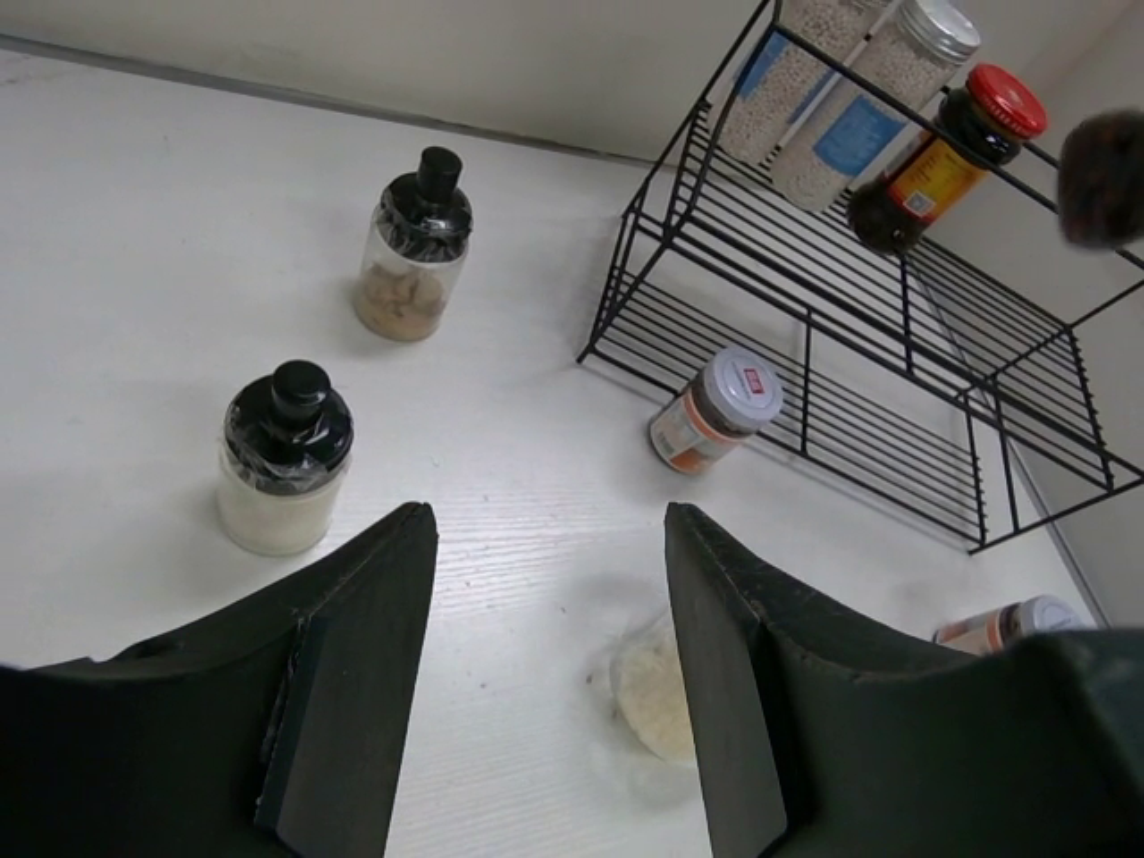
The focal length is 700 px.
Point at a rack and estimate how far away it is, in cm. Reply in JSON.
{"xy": [923, 317], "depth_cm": 84.3}
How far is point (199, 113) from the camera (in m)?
0.523
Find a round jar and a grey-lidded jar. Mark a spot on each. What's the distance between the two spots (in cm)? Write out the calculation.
Round jar: at (733, 397), depth ≈ 48.5 cm
Grey-lidded jar: at (422, 215), depth ≈ 41.8 cm
Difference in the image plane ≈ 22.7 cm
Depth difference = 48.5 − 41.8 = 6.7 cm
Total distance = √(difference in the image plane² + depth difference²) = √(22.7² + 6.7²) = 23.7 cm
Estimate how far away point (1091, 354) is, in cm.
76.6
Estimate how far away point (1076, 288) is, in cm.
77.9
